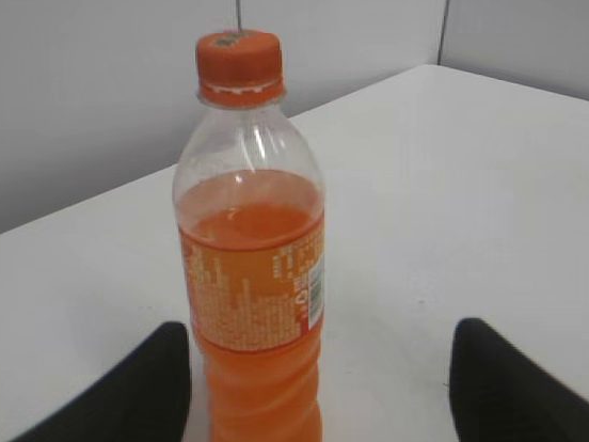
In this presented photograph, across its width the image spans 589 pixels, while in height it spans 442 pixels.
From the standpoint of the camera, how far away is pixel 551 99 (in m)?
0.709

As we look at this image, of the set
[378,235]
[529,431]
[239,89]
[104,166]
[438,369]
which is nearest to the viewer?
[529,431]

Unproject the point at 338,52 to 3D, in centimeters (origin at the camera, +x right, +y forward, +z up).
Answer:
(6.5, 75.9, 24.6)

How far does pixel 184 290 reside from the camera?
404mm

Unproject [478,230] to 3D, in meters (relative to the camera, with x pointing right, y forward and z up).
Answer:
(0.162, 0.460, -0.008)

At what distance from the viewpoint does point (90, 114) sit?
572mm

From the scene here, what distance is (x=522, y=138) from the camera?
0.610 m

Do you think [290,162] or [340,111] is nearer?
[290,162]

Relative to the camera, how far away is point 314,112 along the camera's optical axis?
69.7 cm

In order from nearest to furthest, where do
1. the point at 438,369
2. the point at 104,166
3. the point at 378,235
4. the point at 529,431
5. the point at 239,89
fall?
the point at 529,431 < the point at 239,89 < the point at 438,369 < the point at 378,235 < the point at 104,166

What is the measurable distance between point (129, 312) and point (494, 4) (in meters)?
0.713

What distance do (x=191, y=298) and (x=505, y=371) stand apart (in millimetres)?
147

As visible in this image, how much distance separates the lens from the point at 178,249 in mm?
449

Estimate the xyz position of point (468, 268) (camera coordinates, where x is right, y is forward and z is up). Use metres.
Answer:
(0.139, 0.416, -0.038)

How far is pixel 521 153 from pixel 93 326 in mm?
466

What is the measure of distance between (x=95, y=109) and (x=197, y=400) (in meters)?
0.376

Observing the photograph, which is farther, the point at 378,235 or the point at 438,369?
the point at 378,235

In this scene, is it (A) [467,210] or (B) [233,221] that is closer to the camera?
(B) [233,221]

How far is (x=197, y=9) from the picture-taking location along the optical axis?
60.2 centimetres

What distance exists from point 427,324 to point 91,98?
0.421 m

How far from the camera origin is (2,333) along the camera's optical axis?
373 mm

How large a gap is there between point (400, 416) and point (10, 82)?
18.11 inches

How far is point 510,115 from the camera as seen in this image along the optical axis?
668 mm
